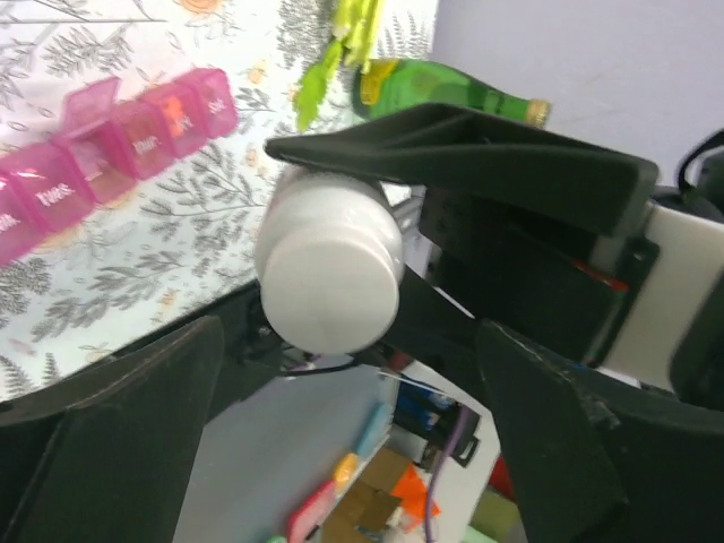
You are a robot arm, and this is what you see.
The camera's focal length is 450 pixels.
depth margin the point at (327, 526) over the point at (139, 360): 1959 millimeters
depth margin the point at (390, 20) over the point at (553, 311): 312 millimeters
depth margin the point at (601, 144) over the point at (141, 441): 450 millimeters
distance from camera to the point at (350, 173): 155 millimeters
the point at (350, 173) ↔ the point at (139, 360) distance: 90 millimeters
